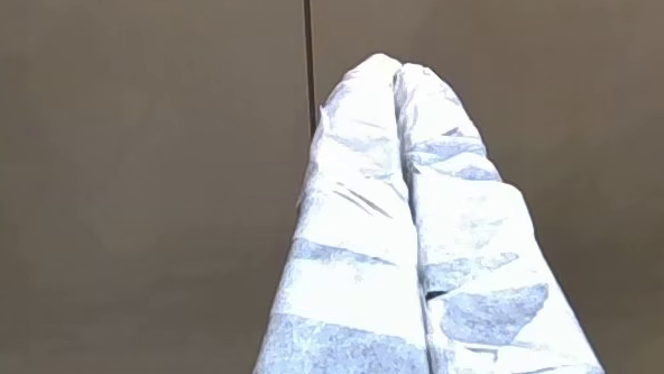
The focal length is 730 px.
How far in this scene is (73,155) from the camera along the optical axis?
0.65m

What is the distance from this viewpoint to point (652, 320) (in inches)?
36.06

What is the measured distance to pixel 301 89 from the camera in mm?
617

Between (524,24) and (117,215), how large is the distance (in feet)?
1.35

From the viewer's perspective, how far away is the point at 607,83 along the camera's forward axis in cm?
64.2

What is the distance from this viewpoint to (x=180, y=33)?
1.857 ft

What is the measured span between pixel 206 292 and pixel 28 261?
18.4 centimetres

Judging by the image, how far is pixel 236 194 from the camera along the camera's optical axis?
69.8 cm

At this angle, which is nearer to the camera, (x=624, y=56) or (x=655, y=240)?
(x=624, y=56)

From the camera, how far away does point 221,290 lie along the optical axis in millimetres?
799

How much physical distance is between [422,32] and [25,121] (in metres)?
0.34

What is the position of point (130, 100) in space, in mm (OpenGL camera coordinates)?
(-170, 73, -609)

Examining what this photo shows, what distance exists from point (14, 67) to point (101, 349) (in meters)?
0.40

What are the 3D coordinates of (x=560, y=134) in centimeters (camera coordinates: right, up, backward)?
(21.2, 5.0, -67.9)

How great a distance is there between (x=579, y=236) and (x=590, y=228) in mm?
15

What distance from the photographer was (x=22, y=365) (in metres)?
0.87

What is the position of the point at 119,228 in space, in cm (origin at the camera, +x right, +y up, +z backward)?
(-20.9, -3.9, -71.9)

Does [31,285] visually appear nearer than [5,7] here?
No

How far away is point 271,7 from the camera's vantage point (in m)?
0.56

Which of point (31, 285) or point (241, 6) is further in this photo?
point (31, 285)

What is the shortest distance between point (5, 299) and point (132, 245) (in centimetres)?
16.4
